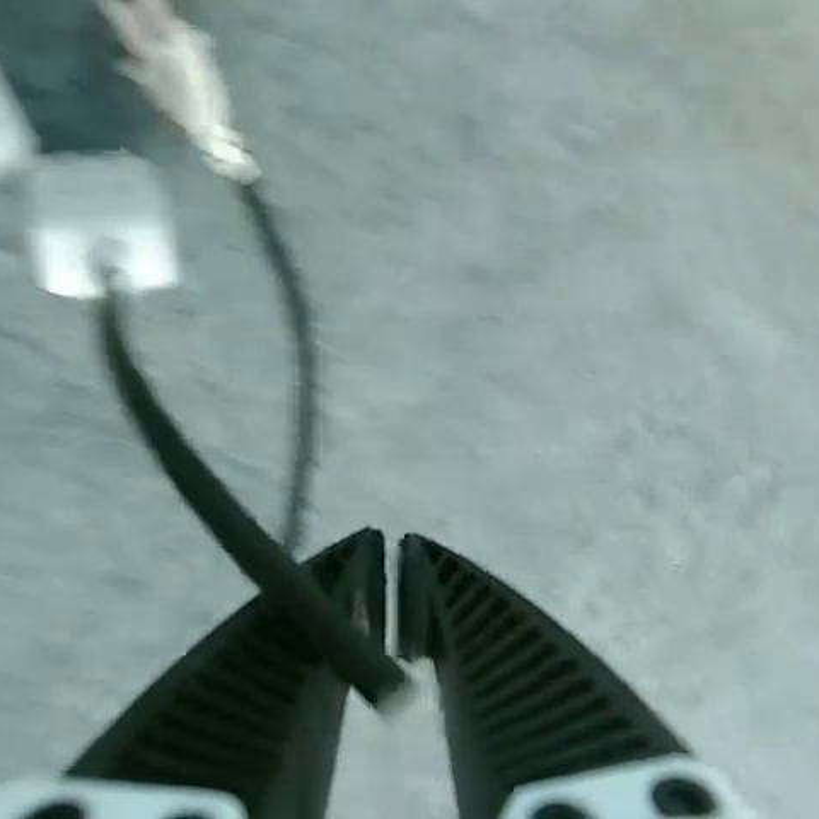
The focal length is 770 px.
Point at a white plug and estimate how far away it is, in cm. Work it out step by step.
Location: (171, 67)
Edges: (157, 106), (214, 54)
Apparent size = sqrt((214 - 157)**2 + (106 - 54)**2) = 77 px
Real size ~ 2.4 cm
Depth = focal length * real size / apparent size = 770 * 2.4 / 77 = 24.0 cm
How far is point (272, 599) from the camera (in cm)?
10.6
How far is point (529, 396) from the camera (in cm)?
28.3
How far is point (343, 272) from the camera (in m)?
0.254
